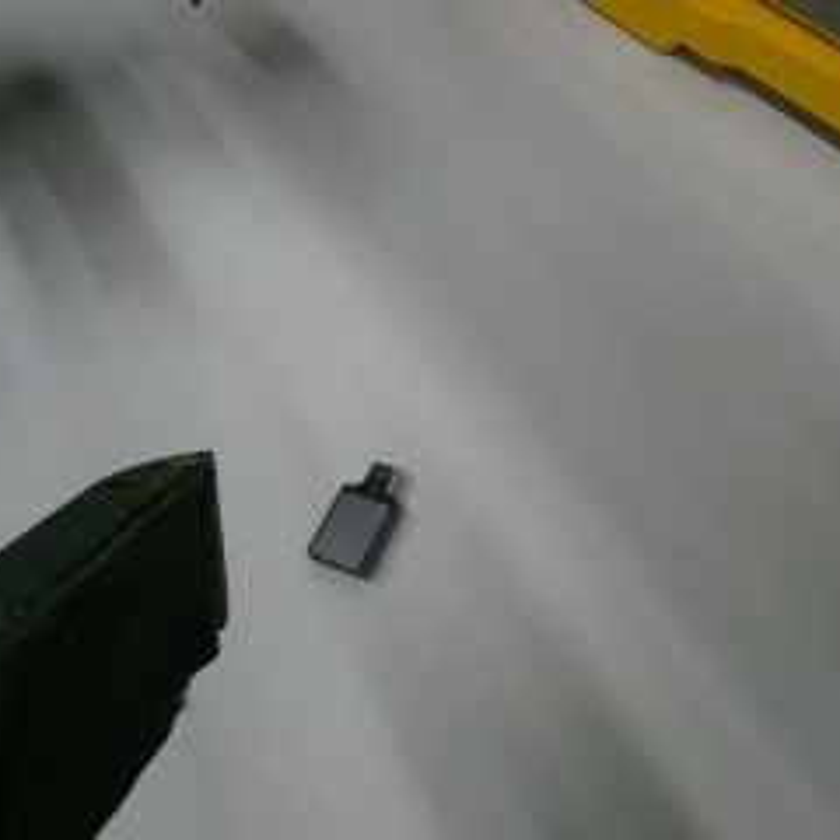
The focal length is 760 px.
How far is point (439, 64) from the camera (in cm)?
27.3
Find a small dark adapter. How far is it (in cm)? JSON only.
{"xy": [362, 519], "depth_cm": 17.2}
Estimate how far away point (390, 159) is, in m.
0.248
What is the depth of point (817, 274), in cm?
20.4
